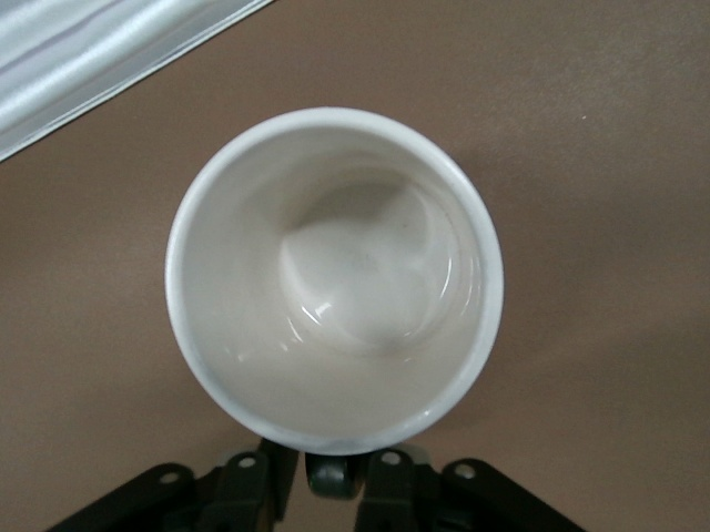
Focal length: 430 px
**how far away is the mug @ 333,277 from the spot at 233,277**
5.7 centimeters

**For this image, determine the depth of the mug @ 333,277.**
20.1 centimeters

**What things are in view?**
A white cup, a shiny silver object at the top left corner, and black gripper fingers.

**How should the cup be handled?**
Grip the rim gently

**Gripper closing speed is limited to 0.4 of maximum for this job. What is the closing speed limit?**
0.4 of maximum

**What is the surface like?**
It is a plain, smooth brown surface.

